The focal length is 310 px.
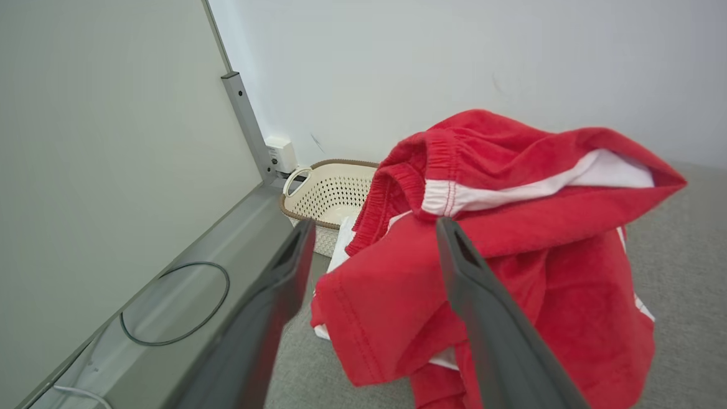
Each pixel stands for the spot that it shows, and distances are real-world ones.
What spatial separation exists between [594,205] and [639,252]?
128mm

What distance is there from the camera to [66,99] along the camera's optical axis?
437mm

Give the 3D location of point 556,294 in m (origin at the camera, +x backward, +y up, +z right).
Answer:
(-0.142, -0.044, 0.095)

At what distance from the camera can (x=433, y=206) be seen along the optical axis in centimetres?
12.8

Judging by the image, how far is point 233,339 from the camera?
2.54 inches

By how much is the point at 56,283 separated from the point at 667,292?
0.700 m

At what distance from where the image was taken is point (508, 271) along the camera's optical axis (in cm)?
12.6

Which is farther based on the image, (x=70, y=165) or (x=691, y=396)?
(x=70, y=165)

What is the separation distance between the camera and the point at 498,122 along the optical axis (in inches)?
6.32

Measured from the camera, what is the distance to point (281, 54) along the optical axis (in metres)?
0.650

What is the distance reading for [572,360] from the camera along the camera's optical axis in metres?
0.128

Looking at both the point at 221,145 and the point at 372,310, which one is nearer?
the point at 372,310

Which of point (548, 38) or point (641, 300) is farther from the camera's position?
point (548, 38)

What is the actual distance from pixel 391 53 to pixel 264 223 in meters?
0.498

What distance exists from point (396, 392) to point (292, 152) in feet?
2.296

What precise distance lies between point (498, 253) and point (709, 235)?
20.8cm

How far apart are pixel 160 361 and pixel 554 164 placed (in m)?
0.604

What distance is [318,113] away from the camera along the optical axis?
68.3 cm

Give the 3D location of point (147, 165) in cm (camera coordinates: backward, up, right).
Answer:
(-54.9, 7.1, -38.9)

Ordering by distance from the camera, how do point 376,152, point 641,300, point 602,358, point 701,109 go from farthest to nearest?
point 376,152
point 701,109
point 641,300
point 602,358

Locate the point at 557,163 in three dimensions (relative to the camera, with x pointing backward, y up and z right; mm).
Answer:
(-126, 17, 82)

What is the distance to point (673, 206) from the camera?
220mm

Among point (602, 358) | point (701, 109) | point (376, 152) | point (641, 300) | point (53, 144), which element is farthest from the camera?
point (376, 152)
